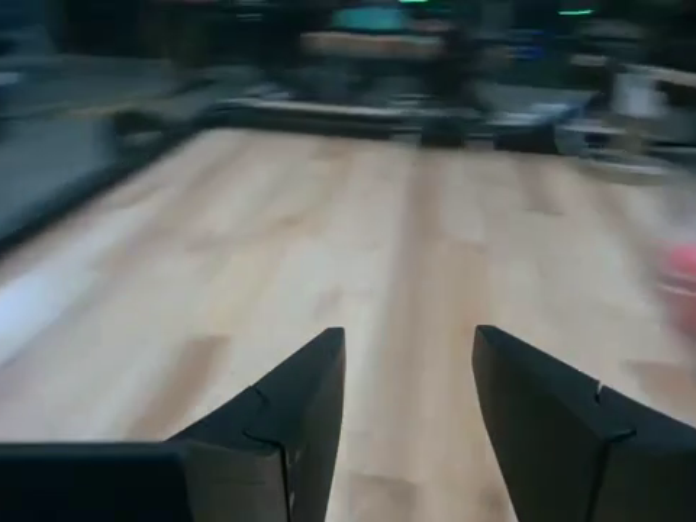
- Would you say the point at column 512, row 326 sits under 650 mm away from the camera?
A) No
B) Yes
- B
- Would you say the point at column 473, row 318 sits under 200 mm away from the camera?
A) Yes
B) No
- B
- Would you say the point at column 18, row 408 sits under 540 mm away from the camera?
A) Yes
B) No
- A
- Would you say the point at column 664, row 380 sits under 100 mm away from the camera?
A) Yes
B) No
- B
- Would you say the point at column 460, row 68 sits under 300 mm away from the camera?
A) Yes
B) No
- B
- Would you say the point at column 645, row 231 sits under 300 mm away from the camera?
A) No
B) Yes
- A
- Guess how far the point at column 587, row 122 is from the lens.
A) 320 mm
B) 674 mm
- B
